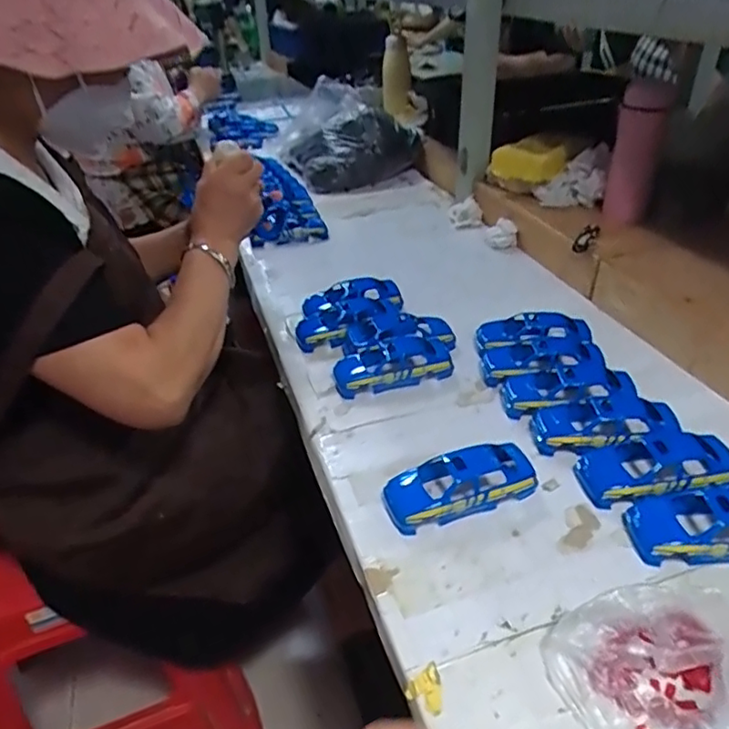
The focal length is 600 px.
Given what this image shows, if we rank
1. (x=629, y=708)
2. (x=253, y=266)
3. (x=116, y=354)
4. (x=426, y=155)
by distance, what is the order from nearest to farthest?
(x=629, y=708)
(x=116, y=354)
(x=253, y=266)
(x=426, y=155)

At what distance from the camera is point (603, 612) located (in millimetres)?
396

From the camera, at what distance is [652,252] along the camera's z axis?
803mm

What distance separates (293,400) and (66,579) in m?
0.381

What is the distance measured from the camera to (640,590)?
390mm

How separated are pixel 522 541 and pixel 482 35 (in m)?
0.895

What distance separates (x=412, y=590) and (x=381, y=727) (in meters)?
0.183

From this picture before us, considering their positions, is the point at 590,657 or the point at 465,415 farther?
the point at 465,415

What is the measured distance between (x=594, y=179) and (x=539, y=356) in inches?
16.88

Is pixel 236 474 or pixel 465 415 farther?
pixel 236 474

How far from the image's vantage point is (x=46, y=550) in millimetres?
719

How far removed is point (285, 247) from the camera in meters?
1.067

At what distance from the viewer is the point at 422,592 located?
45.1cm

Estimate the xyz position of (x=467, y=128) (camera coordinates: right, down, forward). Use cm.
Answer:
(19.2, -43.7, 111.1)

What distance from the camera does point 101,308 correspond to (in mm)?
584

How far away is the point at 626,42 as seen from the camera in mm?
2021

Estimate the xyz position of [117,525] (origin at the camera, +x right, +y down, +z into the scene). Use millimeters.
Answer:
(-286, 186, 693)

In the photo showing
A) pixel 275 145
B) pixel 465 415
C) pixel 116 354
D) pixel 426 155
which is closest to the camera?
pixel 116 354

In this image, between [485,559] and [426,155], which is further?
[426,155]

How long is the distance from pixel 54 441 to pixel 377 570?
0.388m

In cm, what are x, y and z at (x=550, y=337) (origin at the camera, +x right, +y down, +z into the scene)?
(21.5, -3.1, 69.1)

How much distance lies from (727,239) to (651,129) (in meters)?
0.189

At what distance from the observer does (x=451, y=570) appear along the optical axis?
18.36 inches
